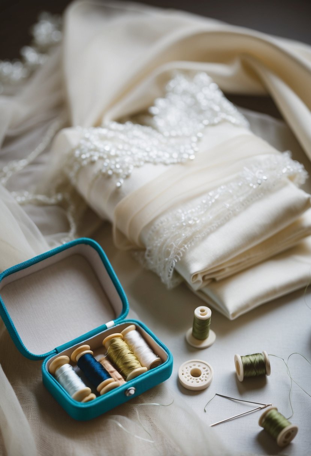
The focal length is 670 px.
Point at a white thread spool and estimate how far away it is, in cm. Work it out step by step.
Pixel: (70, 380)
Opposite edges: (53, 360), (88, 401)
Size in pixels = sqrt((88 - 53)^2 + (401 - 360)^2) = 54 px
True size: about 4.1 cm
Depth = focal length * true size / size in pixels = 670 * 4.1 / 54 = 50.9 cm
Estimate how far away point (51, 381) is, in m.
0.51
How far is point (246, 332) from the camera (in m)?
0.57
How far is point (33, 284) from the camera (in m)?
0.56
